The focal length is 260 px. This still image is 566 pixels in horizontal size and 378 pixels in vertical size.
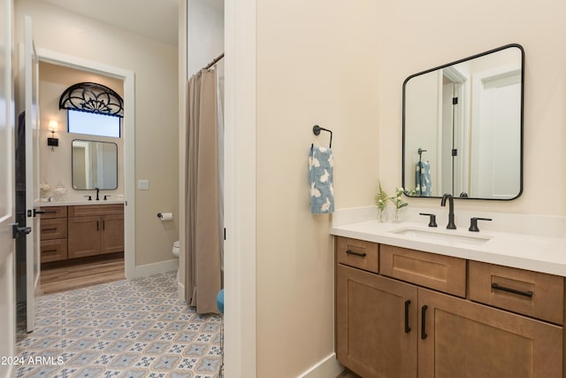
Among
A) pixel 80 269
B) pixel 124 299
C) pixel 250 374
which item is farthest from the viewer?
pixel 80 269

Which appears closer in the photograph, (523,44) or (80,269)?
(523,44)

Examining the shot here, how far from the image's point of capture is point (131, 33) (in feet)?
10.4

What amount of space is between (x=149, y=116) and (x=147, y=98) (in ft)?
0.72

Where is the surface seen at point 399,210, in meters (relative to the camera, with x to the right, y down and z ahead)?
(0.82, 0.15, 1.85)

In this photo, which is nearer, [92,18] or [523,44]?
[523,44]

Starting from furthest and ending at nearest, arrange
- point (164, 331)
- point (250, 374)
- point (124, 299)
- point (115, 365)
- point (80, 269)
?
point (80, 269) > point (124, 299) > point (164, 331) > point (115, 365) > point (250, 374)

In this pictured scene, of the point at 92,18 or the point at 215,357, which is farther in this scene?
the point at 92,18

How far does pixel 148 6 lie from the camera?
8.96ft

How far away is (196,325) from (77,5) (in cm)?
337

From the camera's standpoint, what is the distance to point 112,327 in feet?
6.73

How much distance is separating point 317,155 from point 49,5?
334 cm

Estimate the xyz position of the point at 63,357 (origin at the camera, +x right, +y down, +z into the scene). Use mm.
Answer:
(-1436, 1098, 1717)

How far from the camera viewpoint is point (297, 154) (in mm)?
1393

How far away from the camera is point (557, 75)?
130 cm

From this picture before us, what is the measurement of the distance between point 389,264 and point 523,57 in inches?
50.9

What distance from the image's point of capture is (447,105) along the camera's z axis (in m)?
1.67

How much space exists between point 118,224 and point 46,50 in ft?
7.63

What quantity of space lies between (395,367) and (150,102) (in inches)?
141

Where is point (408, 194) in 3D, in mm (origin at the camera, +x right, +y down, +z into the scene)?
(871, 37, 1829)

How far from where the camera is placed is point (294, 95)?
1.37 metres

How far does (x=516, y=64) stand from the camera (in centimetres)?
140

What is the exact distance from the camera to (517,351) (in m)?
0.97
